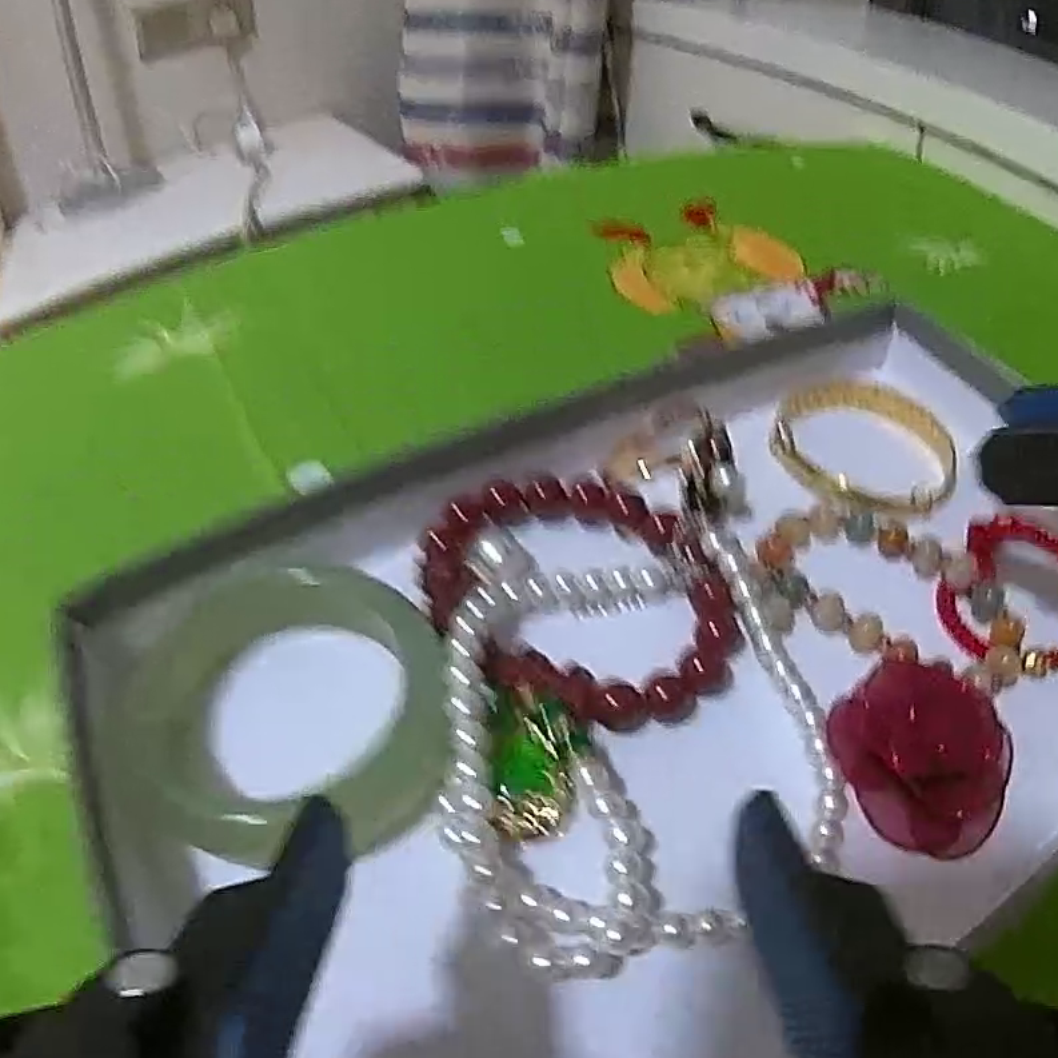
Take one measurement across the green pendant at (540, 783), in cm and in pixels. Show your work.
Actual size ≈ 3.2 cm
Opposite edges: (540, 695), (540, 838)
Apparent size = 838 − 695 = 143 px
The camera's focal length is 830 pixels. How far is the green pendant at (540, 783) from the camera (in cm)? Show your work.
Depth = focal length × actual size / apparent size = 830 × 3.2 / 143 = 18.6 cm
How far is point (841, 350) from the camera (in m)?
0.266
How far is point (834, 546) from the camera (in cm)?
22.5
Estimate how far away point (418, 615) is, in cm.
19.3
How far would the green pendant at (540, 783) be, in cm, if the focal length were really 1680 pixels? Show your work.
Depth = focal length × actual size / apparent size = 1680 × 3.2 / 143 = 37.6 cm
